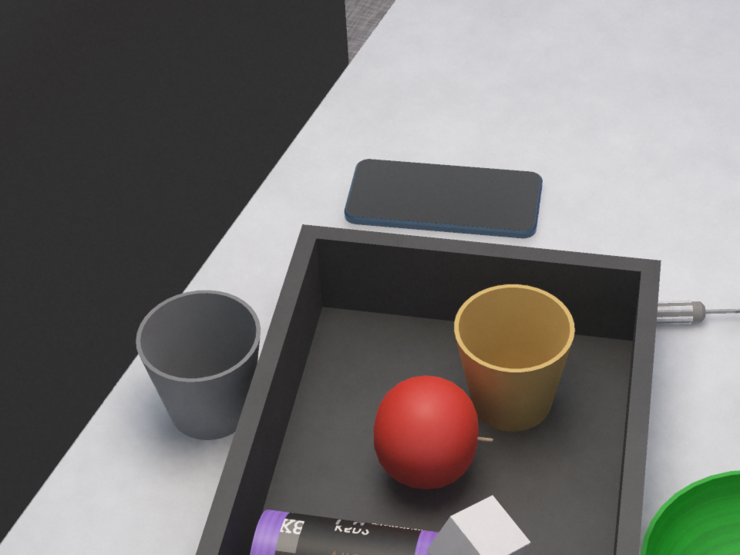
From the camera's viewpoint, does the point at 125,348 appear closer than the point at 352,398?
No

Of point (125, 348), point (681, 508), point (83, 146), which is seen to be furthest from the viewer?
point (125, 348)

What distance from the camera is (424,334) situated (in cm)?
110.4

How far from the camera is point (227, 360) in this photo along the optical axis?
107.1 centimetres

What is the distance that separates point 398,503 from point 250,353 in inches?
5.56

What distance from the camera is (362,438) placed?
1.037 meters

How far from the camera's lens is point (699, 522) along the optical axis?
37.53 inches

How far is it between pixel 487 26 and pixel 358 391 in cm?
45.9

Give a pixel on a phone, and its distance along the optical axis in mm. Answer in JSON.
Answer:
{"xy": [445, 198], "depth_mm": 1201}

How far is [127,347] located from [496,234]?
62.8 cm

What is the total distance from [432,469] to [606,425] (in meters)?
0.148

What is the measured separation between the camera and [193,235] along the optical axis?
1752 mm

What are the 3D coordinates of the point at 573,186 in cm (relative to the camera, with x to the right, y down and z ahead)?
(16.7, -7.5, 121.8)

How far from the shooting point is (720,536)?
0.956m

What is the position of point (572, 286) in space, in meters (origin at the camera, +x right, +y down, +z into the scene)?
(0.145, 0.006, 1.063)

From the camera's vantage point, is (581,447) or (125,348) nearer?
(581,447)

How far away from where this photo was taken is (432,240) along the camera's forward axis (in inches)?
42.17

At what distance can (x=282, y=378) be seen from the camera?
101.4 cm
